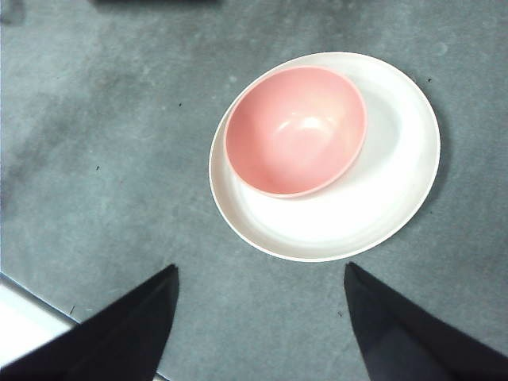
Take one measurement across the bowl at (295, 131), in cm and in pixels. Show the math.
Physical size ≈ 11.7 cm
Edges: (226, 130), (364, 130)
Size in the image = 364 − 226 = 138 px
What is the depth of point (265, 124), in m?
0.34
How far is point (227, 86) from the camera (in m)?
0.40
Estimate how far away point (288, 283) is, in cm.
30.5
